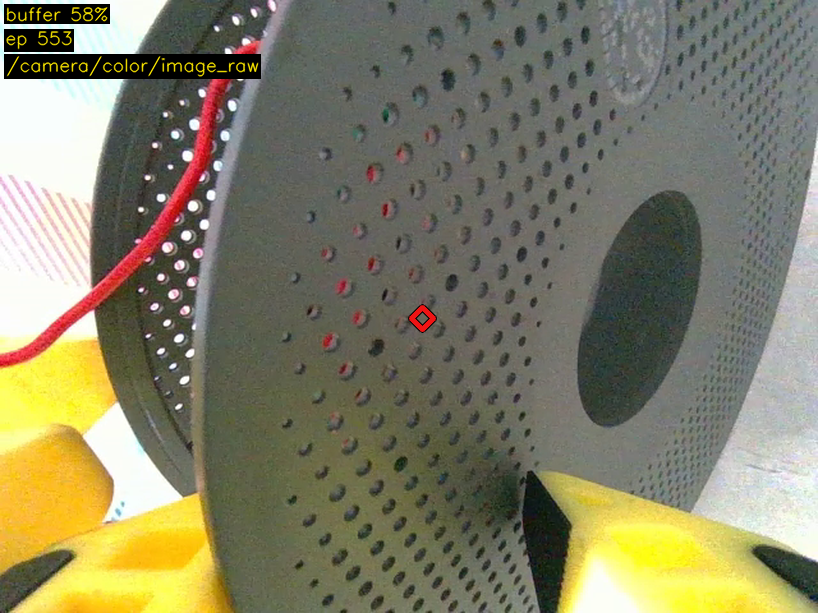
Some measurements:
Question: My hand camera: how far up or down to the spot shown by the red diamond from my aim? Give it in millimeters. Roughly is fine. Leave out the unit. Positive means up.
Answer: 40

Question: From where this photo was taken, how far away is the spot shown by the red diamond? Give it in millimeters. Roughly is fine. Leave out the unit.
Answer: 71

